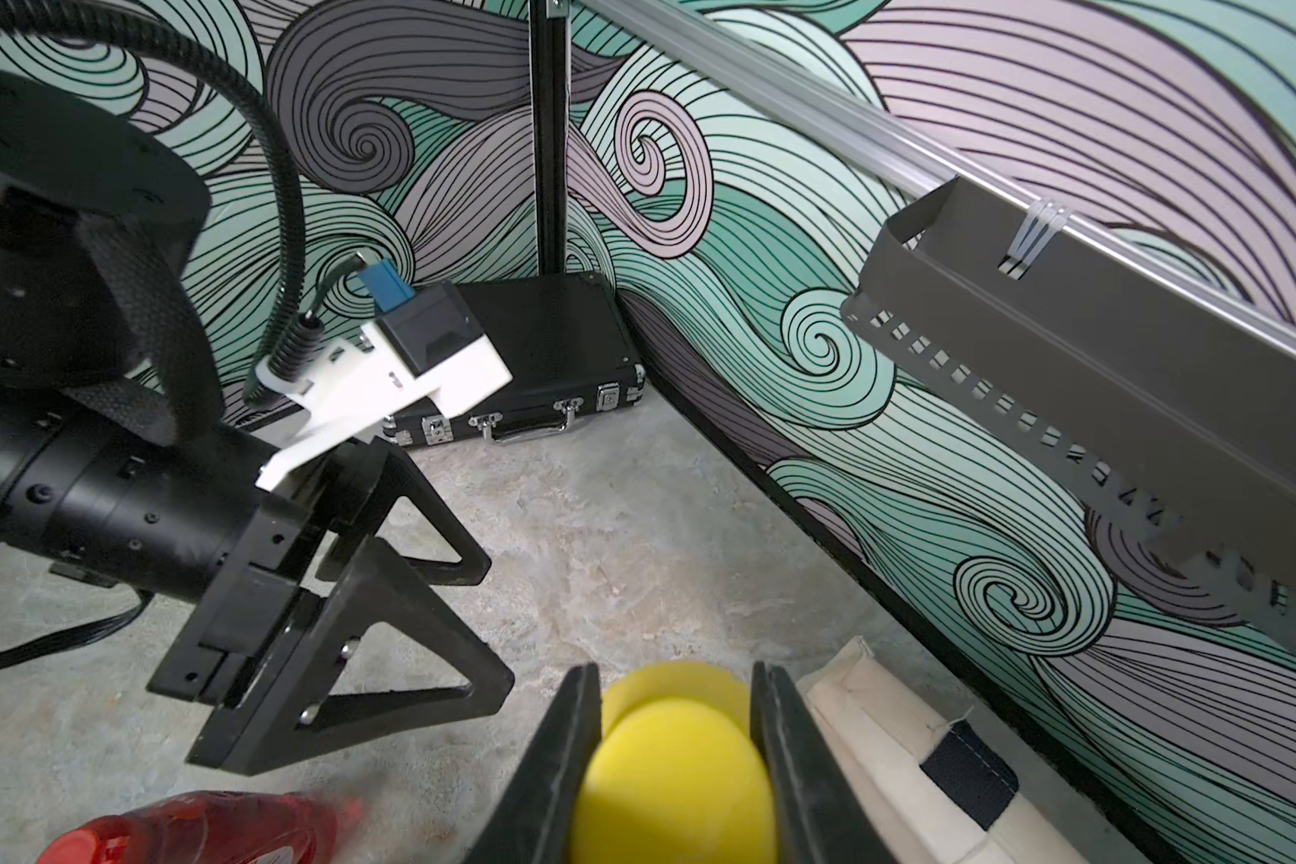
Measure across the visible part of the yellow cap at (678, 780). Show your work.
Physical size ≈ 2.6 cm
Opposite edges: (584, 780), (769, 780)
Apparent size = 769 - 584 = 185 px
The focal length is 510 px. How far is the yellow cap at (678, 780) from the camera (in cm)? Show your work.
Distance = focal length * physical size / apparent size = 510 * 2.6 / 185 = 7.2 cm
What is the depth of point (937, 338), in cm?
28.1
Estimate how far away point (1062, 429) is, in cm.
25.5
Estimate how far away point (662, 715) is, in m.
0.08
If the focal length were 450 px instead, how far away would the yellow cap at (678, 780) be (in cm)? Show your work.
Distance = focal length * physical size / apparent size = 450 * 2.6 / 185 = 6.3 cm
